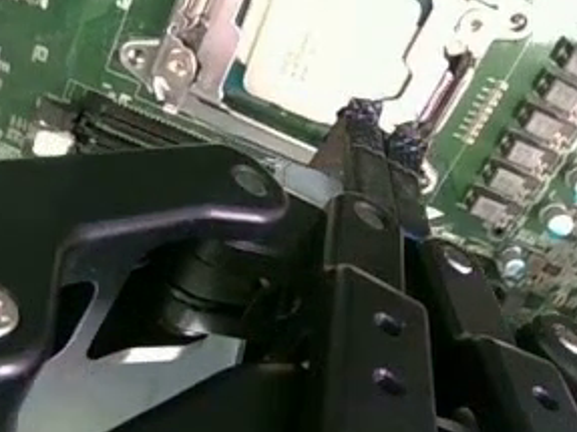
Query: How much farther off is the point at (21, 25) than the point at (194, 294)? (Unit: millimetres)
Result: 119
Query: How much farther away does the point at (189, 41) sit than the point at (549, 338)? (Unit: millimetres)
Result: 109
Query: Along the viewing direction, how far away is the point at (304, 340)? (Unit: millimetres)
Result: 95
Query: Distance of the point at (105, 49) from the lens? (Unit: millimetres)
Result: 230
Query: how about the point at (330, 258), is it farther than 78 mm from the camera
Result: Yes.
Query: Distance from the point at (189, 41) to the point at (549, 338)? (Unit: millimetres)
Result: 144
